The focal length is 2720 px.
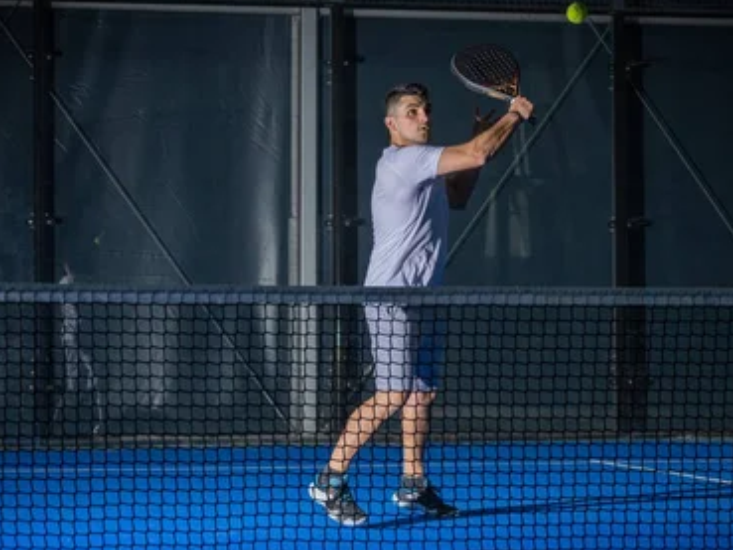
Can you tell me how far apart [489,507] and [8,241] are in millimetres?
9277

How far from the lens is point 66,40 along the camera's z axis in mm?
21334

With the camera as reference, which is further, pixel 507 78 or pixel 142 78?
pixel 142 78

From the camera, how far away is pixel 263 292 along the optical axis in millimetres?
9254

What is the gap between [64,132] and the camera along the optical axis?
21.3 metres

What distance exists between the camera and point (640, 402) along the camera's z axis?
71.7 feet

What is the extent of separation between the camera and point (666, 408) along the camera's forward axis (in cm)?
2185

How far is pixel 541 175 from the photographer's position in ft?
72.8

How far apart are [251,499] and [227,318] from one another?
7.61 m

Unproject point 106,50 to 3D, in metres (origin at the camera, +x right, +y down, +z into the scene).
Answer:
(-2.04, -1.76, 21.42)

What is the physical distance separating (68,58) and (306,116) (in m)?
1.92

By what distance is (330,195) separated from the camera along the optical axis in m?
21.5

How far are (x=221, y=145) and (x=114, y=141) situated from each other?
0.86 m

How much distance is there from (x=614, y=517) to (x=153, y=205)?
992cm

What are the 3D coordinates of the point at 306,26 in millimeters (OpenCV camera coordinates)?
(-471, -1961, 21520)

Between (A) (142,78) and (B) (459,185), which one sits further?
(A) (142,78)

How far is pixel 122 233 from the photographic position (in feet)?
70.3

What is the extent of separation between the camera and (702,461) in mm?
17901

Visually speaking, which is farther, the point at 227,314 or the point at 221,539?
the point at 227,314

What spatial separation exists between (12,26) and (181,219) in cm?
200

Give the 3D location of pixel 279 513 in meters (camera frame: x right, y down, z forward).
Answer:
(-0.40, 1.10, 12.54)
